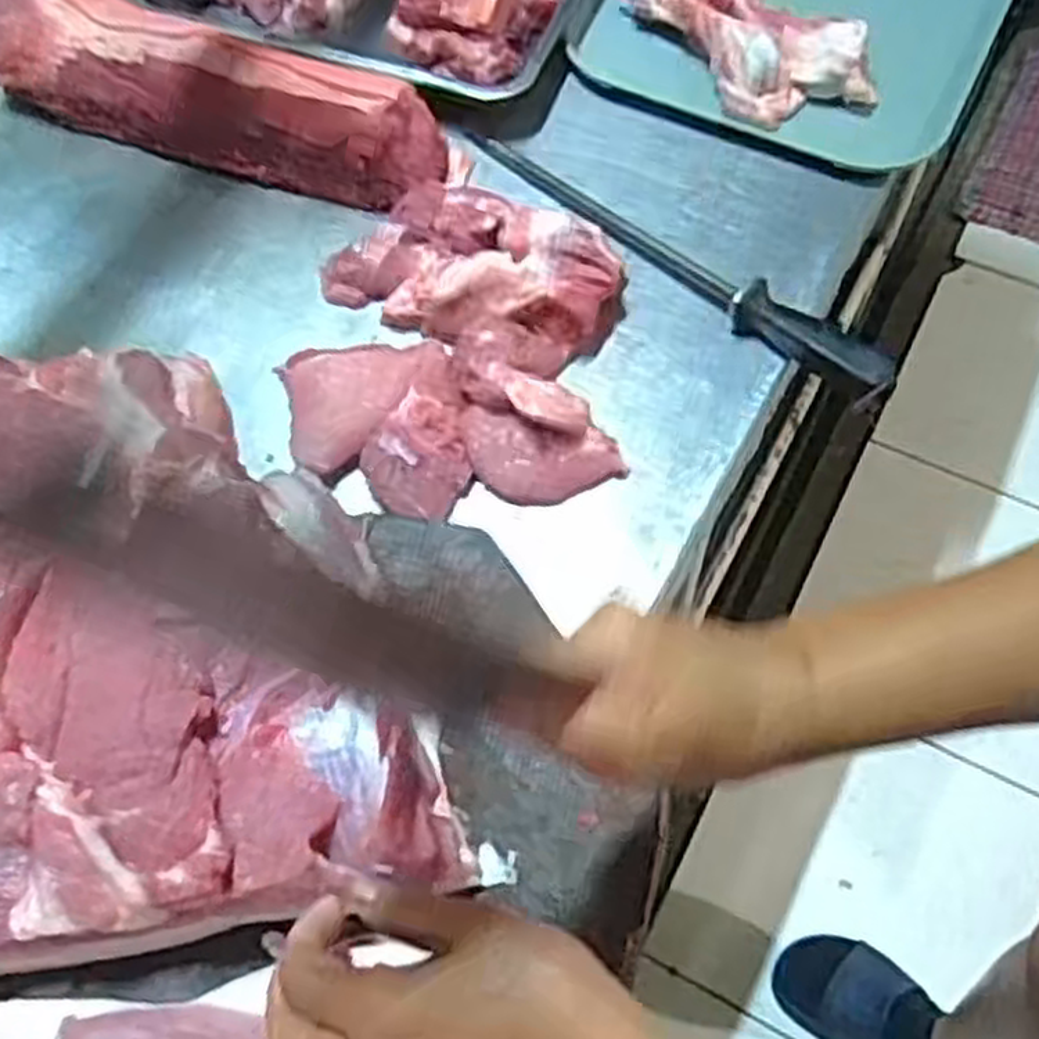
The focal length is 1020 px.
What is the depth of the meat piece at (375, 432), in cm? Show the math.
Endpoints: (290, 433), (462, 433)
Actual size ≈ 12.3 cm
Size in pixels = 462 − 290 = 172 px
Depth = focal length × actual size ÷ size in pixels = 1020 × 12.3 ÷ 172 = 72.9 cm
